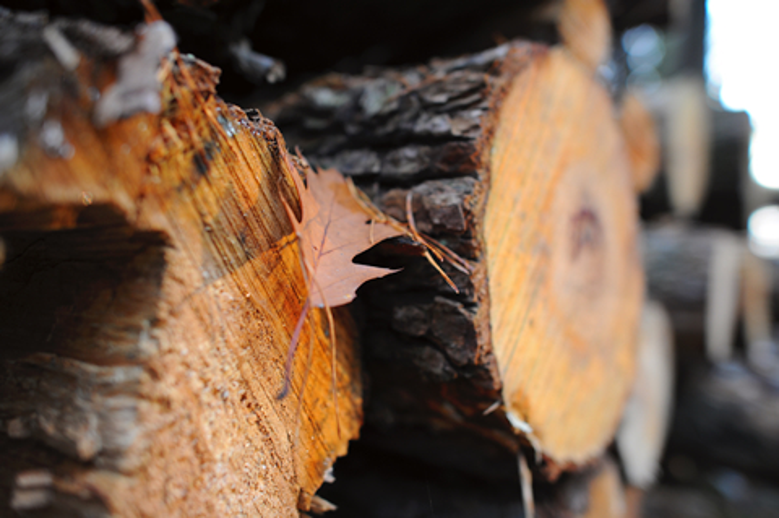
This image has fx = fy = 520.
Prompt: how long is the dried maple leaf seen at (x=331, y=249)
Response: Estimated 9.3 cm.

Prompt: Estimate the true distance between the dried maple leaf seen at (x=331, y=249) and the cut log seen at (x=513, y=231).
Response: I'd say 10.2 cm.

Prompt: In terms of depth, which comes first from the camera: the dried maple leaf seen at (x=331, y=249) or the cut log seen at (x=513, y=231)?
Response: The dried maple leaf is nearer.

